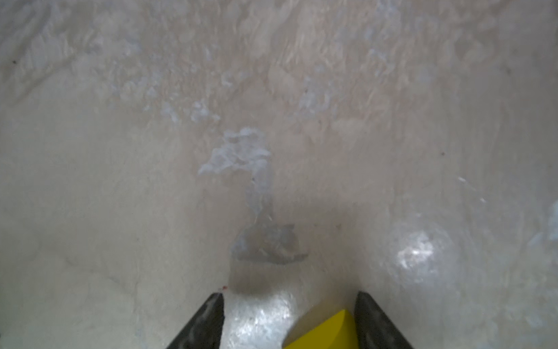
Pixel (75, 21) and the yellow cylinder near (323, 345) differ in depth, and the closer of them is the yellow cylinder near (323, 345).
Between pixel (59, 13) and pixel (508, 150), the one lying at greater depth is pixel (59, 13).
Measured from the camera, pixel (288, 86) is 4 inches away.
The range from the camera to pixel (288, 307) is 4 inches.
